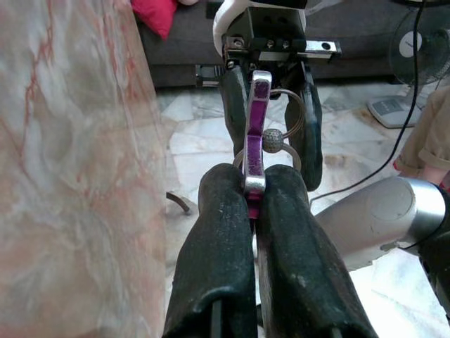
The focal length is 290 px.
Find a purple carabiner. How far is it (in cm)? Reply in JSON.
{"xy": [261, 79], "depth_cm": 8.7}
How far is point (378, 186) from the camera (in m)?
0.36
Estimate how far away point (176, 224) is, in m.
1.01
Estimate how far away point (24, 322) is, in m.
0.20
